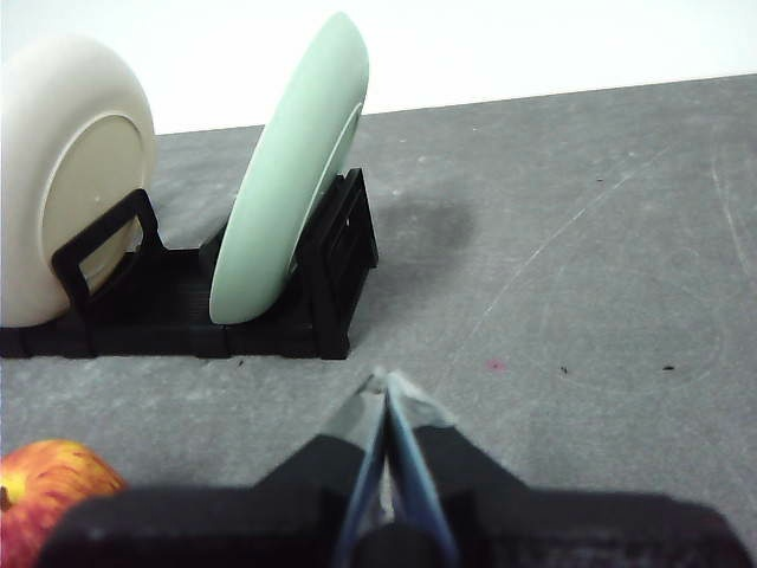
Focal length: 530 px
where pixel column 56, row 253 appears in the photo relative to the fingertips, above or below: above
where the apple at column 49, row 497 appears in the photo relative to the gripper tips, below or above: below
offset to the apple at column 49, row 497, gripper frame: left: 12 cm, then down: 7 cm, then forward: 4 cm
